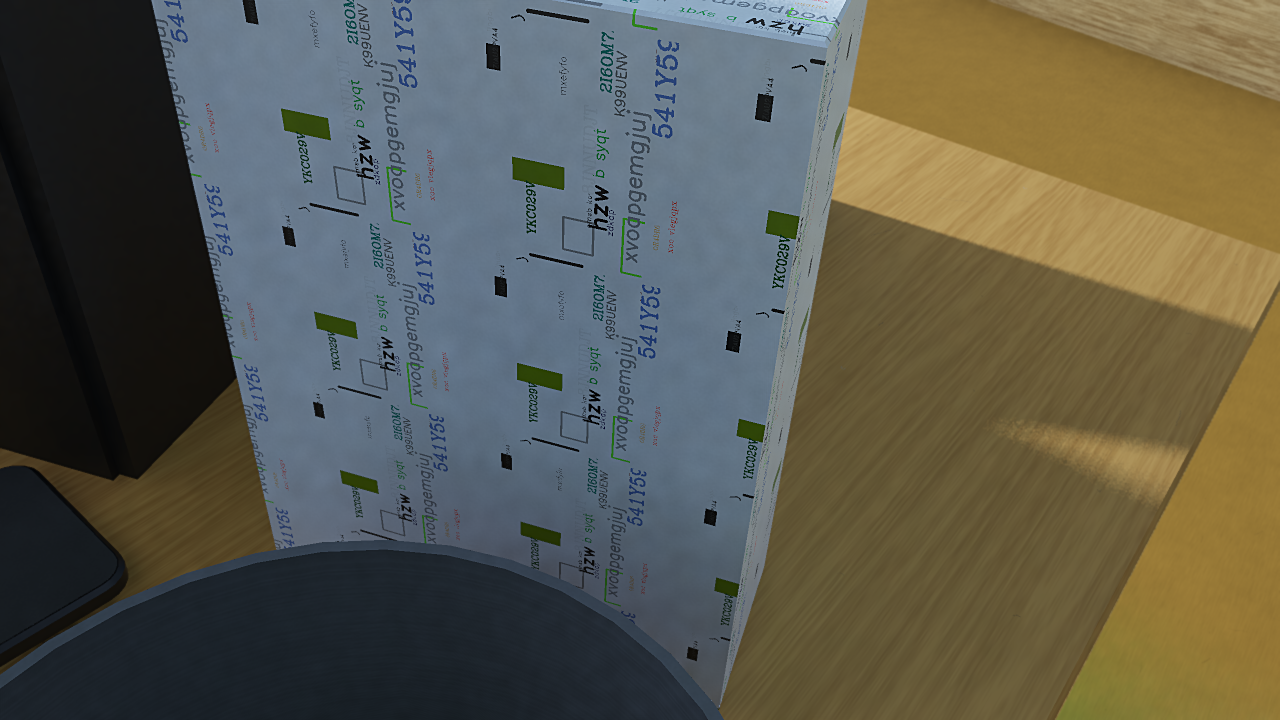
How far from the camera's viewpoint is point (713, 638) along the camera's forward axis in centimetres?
31.4

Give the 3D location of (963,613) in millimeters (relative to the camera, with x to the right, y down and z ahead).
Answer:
(108, 85, 368)

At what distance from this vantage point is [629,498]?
0.291 meters

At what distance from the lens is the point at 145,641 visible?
24.3cm

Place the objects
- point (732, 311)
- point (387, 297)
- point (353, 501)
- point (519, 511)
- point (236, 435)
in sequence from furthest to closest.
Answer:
point (236, 435), point (353, 501), point (519, 511), point (387, 297), point (732, 311)

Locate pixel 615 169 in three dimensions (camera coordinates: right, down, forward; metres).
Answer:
(-0.005, -0.040, 0.233)

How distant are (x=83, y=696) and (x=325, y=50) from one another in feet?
0.492

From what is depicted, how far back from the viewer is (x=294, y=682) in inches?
10.80

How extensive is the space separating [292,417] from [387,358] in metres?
0.046

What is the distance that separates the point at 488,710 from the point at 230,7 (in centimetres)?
18.1

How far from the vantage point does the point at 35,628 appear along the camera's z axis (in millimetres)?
335

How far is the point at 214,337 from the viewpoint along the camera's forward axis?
42.2cm

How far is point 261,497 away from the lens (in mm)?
393

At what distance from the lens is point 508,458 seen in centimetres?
29.7

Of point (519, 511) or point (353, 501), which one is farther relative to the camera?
point (353, 501)

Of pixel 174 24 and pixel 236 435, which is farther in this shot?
pixel 236 435

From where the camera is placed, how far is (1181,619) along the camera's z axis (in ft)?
4.754

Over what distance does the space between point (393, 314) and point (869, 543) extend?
0.650ft

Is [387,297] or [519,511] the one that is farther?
[519,511]

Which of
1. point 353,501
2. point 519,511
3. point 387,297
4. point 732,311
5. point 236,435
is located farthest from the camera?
point 236,435

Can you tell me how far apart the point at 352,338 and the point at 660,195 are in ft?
0.334

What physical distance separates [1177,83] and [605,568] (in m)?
3.005

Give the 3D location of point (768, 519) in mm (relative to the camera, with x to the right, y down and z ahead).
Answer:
(40, 50, 344)
